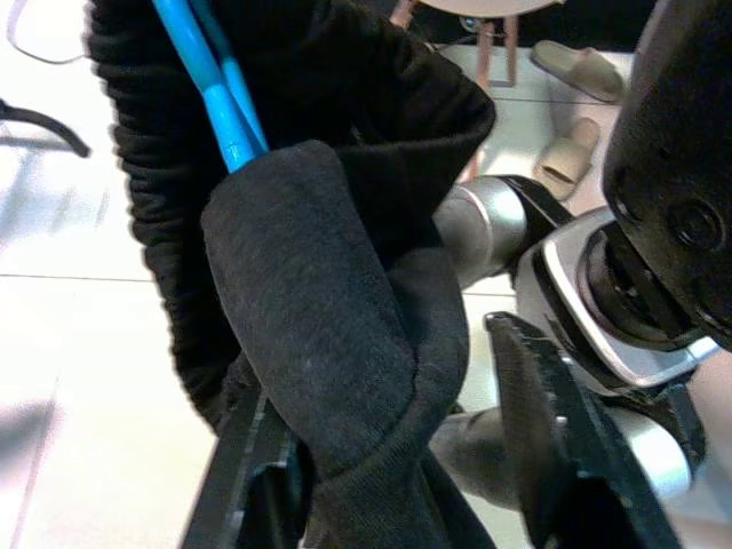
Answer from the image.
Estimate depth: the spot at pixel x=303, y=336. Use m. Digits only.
0.07

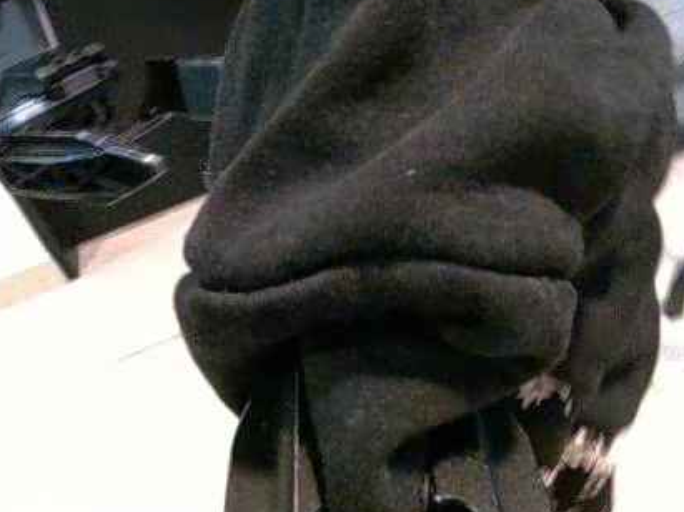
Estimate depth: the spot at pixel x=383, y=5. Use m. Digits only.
0.08

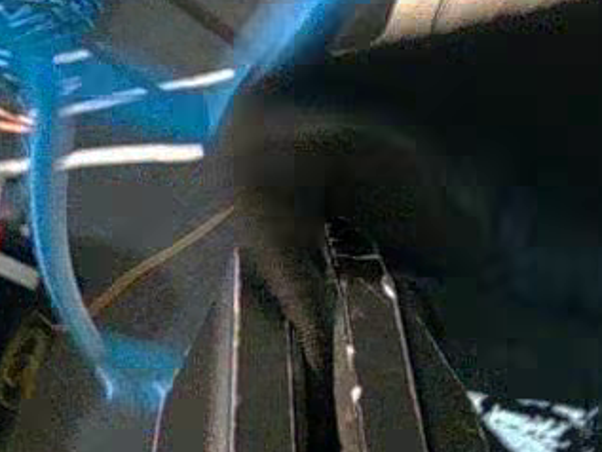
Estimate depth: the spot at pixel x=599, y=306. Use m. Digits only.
0.11

